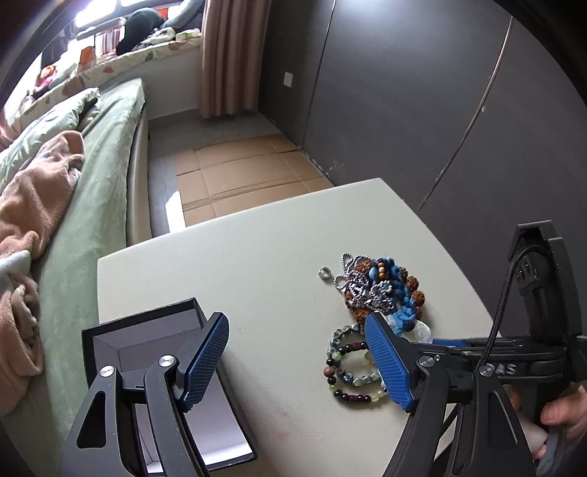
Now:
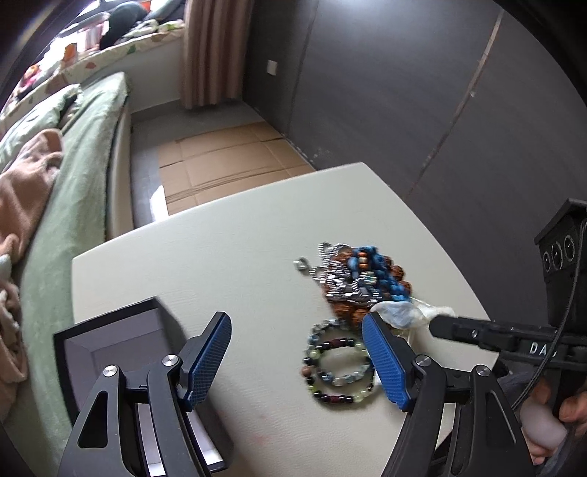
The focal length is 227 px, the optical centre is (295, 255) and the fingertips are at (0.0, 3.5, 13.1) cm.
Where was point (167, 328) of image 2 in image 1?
[201, 328]
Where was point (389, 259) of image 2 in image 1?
[404, 271]
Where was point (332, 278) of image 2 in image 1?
[353, 286]
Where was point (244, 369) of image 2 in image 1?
[268, 369]
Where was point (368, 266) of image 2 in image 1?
[385, 275]
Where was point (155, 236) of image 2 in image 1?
[179, 243]
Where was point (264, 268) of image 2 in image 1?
[289, 277]
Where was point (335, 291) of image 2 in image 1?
[355, 299]
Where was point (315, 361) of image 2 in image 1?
[337, 362]
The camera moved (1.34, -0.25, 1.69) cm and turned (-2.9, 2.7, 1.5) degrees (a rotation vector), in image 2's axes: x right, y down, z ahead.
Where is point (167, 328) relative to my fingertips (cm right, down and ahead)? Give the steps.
Same point in image 1: (201, 328)
Lens distortion: too large to triangulate
Estimated depth ≈ 11.7 cm
Right of the camera ≈ -7.8 cm
Down from the camera ≈ 4.5 cm
Offset = (right, down, depth) - fingertips = (-7.8, 4.5, 11.7) - (0.0, 3.5, 13.1) = (-7.8, 1.0, -1.4) cm
If I closed now, would that point be between the fingertips? no
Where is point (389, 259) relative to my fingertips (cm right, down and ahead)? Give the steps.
Same point in image 1: (404, 271)
Lens distortion: small
Corrected for the turn = (404, 271) rotated by (2.9, -2.7, -1.5) degrees = (391, 257)
Parallax in x = 391 - 389 = 2 px, too small to triangulate
Estimated depth ≈ 21.9 cm
Right of the camera ≈ 9.7 cm
Down from the camera ≈ 0.5 cm
Offset = (right, down, depth) - fingertips = (9.7, 0.5, 21.9) - (0.0, 3.5, 13.1) = (9.7, -3.0, 8.8) cm
If I closed now, would that point be between the fingertips? no
